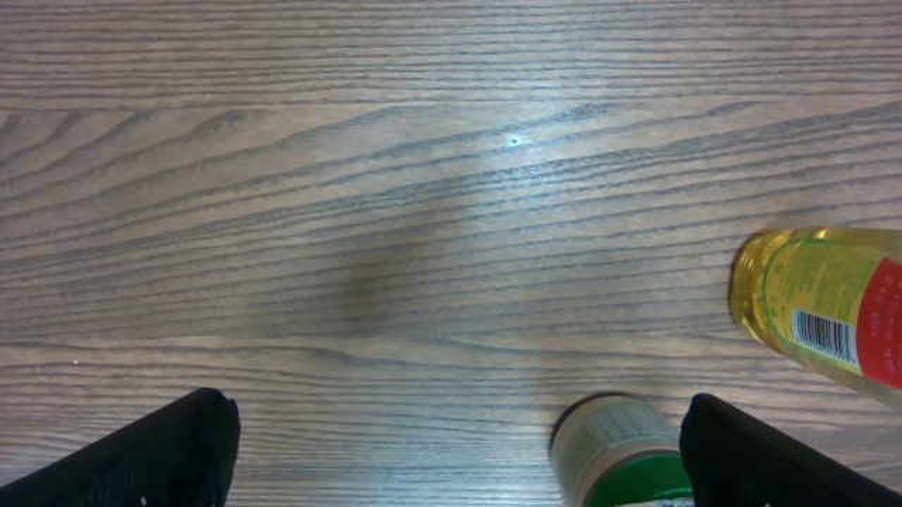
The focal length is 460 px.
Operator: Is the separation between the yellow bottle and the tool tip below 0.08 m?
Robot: Nope.
